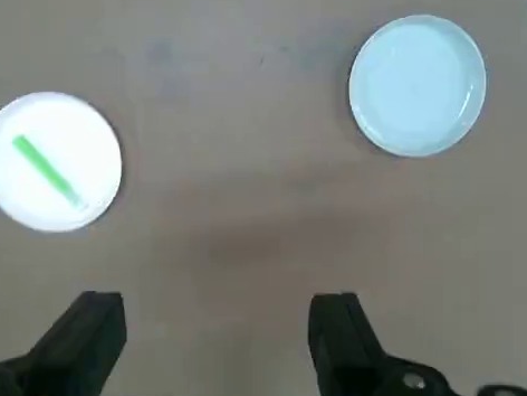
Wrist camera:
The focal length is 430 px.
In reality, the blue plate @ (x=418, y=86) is 19 cm wide.
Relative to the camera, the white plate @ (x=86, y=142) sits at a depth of 57 cm.
